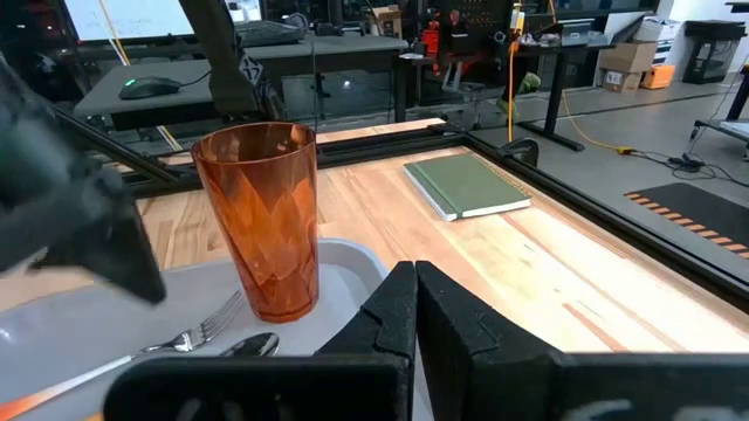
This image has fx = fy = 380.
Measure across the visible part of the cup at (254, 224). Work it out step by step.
Real span ≈ 16.4 cm
Edge pixels: (252, 124), (256, 315)
Span in pixels = √((256 - 252)² + (315 - 124)²) = 191 px
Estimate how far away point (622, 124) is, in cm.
359.0
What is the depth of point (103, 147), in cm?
50.8
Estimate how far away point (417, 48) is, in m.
2.372
